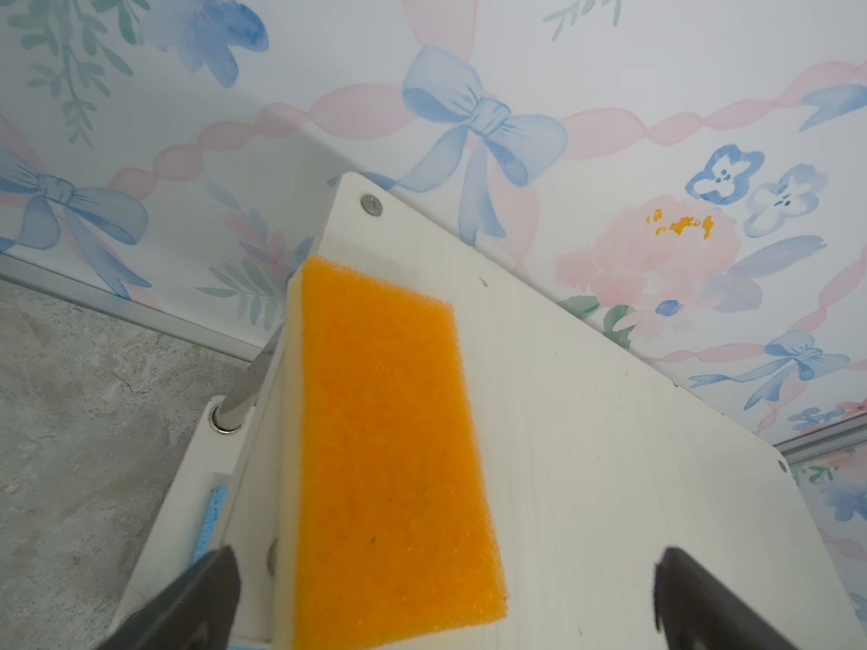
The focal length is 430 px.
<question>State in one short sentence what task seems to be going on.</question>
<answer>The gripper seems to be approaching a sponge, perhaps to pick it up.</answer>
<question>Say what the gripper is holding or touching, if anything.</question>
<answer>Nothing, as far as can be seen</answer>
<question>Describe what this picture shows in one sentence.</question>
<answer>An orange-topped sponge rests on a white board-like piece of furniture, beside walls decorated with blue bows, pink ribbons and flowers, with a grey floor below and two dark blurry gripper fingers at the bottom edge.</answer>
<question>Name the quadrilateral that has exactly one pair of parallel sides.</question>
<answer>A trapezoid (trapezium in British English)</answer>
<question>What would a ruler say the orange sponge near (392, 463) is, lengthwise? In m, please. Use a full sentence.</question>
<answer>The maximum extent of the orange sponge near (392, 463) is roughly 0.114 m.</answer>
